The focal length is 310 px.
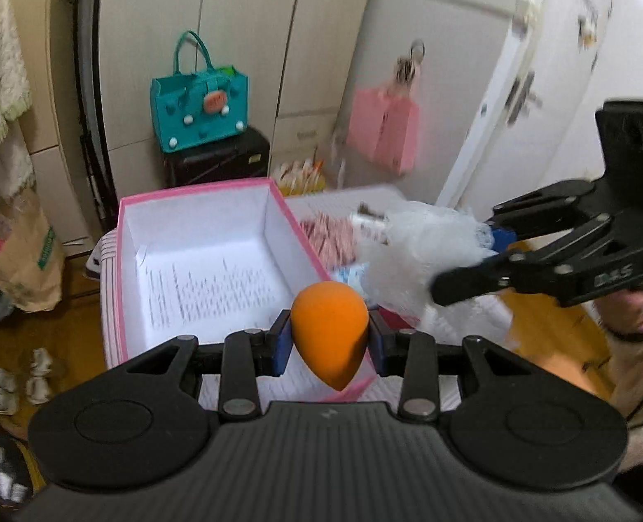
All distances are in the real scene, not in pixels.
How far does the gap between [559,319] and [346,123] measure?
162.2 cm

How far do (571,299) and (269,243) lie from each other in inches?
15.17

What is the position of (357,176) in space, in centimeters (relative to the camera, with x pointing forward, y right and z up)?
(137.8, 16.5, 39.0)

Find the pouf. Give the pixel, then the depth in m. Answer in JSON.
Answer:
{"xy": [419, 260], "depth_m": 0.152}

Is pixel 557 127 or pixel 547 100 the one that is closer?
pixel 547 100

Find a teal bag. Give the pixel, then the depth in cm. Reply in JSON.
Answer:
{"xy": [197, 112], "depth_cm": 77.0}

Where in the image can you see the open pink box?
[131,289]

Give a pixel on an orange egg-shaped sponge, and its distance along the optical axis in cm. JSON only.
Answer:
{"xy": [329, 332], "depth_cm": 12.9}

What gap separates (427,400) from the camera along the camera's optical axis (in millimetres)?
65

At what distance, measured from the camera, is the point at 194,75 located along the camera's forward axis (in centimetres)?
77.1

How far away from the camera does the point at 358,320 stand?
0.132 m

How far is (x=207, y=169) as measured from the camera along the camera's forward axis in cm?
88.1

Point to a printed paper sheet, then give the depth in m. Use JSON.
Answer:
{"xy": [213, 289], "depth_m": 0.386}

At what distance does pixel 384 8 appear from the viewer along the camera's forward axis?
925mm

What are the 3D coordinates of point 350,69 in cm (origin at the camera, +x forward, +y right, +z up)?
(119.2, 12.7, 86.0)

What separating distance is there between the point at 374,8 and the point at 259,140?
789mm

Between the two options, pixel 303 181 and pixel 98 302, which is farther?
pixel 303 181

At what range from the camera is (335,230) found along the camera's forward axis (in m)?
0.469

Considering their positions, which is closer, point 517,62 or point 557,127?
point 517,62

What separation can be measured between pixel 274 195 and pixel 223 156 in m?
0.604

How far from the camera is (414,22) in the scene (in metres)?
0.855

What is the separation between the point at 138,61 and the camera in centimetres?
66.2
